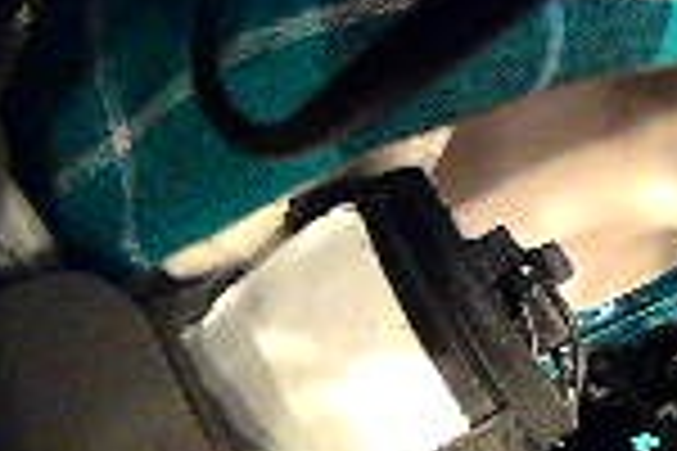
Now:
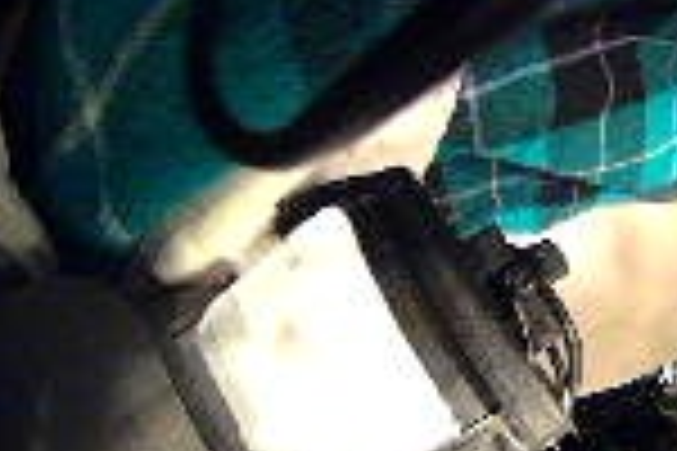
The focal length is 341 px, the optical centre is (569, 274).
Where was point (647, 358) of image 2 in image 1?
[637, 259]
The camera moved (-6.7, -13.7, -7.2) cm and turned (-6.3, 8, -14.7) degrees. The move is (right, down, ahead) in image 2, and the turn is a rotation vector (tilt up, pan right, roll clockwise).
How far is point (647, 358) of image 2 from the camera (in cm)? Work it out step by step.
In image 1: (637, 259)
Lens distortion: small
Without the rotation = (637, 259) rotated by (6.3, -8, 14.7) degrees = (596, 234)
Parallax in y = 234 - 358 = -124 px
Pixels from centre = 234 - 274 = -40 px
Depth = (focal length * move down - pixels from centre * move ahead) / parallax = (341 * (-13.7) - (-40) * (-7.2)) / (-124) = (-4671.7 - 288) / (-124) = -4959.7 / (-124) = 40.0 cm
